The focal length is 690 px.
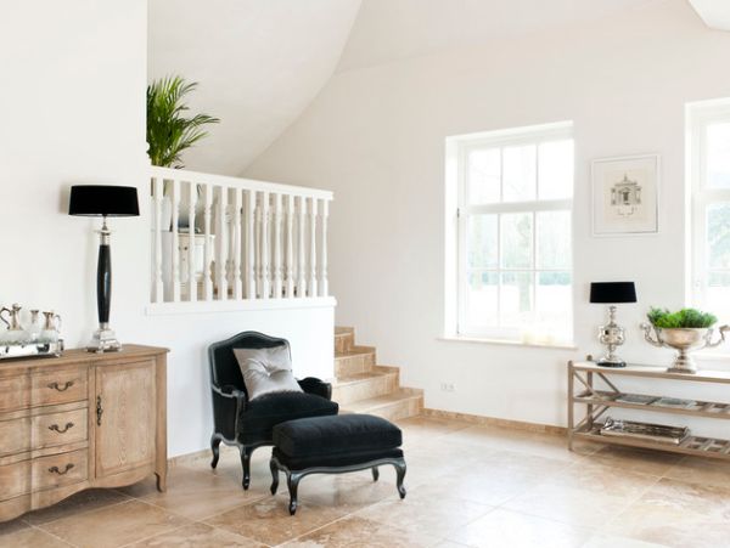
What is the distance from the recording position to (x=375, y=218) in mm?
6805

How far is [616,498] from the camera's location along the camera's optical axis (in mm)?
4117

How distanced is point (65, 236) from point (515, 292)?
3736 mm

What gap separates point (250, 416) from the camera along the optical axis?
4348 mm

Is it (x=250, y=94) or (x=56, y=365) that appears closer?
(x=56, y=365)

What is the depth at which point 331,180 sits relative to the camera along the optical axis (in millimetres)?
7141

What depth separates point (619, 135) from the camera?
17.8 feet

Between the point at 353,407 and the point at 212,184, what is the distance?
7.37ft

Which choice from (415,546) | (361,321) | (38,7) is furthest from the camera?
(361,321)

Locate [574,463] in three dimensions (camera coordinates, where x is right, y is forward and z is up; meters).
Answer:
(1.48, 4.88, -1.34)

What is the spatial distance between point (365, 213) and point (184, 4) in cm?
252

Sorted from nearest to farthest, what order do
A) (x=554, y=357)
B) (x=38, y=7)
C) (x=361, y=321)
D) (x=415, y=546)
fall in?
1. (x=415, y=546)
2. (x=38, y=7)
3. (x=554, y=357)
4. (x=361, y=321)

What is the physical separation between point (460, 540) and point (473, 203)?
3.59m

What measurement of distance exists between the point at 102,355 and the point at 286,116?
13.3ft

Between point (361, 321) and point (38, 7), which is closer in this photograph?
point (38, 7)

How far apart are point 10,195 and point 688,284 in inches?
184

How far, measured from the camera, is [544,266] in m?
5.98

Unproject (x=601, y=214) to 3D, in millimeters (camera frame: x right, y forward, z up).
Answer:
(1885, 5512, 475)

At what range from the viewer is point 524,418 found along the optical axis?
5891 millimetres

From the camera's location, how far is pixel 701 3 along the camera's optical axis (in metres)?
4.44

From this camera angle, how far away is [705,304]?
521 centimetres

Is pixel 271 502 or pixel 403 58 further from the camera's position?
pixel 403 58

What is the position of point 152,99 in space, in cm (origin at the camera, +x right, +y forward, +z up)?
(-162, 527, 133)
